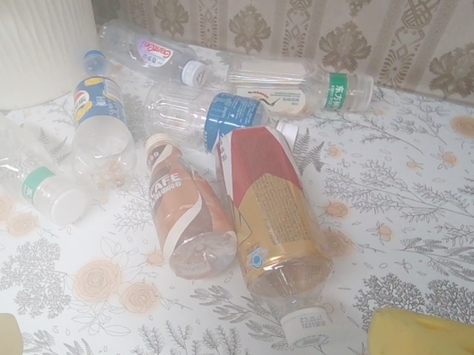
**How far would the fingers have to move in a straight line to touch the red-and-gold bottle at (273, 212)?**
17.5 cm

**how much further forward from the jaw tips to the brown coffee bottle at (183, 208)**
16.8 cm

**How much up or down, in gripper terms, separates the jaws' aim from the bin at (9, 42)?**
6.1 cm up

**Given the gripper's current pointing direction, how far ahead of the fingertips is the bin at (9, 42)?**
36.7 cm

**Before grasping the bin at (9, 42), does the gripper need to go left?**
yes

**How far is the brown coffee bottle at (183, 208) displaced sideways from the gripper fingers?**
0.5 cm to the left

